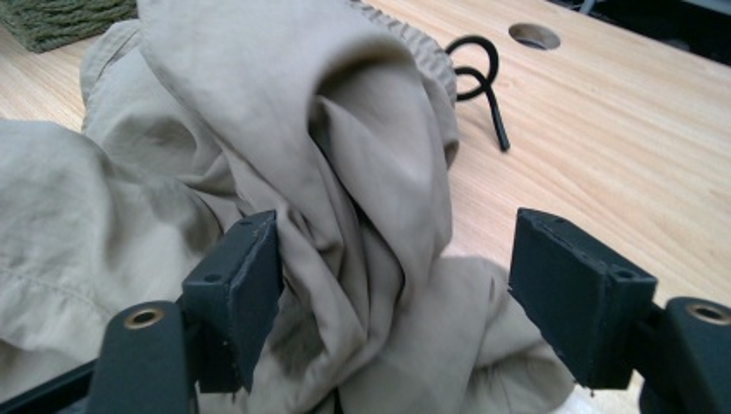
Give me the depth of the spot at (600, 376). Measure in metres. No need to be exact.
0.07 m, roughly.

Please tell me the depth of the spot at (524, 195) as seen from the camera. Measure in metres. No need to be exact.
0.23 m, roughly.

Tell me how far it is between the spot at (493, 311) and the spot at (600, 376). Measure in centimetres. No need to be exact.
They're about 10 cm apart.

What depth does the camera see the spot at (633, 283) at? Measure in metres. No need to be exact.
The spot at (633, 283) sits about 0.06 m away.

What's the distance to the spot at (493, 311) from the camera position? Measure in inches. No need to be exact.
That's 7 in.

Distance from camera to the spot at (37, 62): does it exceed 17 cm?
Yes

